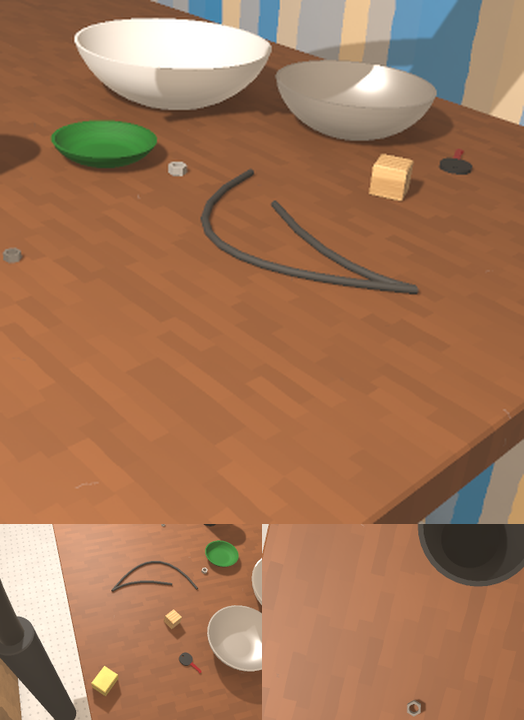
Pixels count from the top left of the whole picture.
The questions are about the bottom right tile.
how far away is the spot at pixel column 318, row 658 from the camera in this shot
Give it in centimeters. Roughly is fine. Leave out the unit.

38

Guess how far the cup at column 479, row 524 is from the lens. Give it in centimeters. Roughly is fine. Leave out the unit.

35

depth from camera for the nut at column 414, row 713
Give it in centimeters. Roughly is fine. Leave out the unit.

37

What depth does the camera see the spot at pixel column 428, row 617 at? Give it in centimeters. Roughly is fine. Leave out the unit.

37

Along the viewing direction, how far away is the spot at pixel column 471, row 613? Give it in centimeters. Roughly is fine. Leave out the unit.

36

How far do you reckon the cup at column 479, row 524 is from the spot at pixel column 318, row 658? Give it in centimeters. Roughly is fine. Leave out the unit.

15

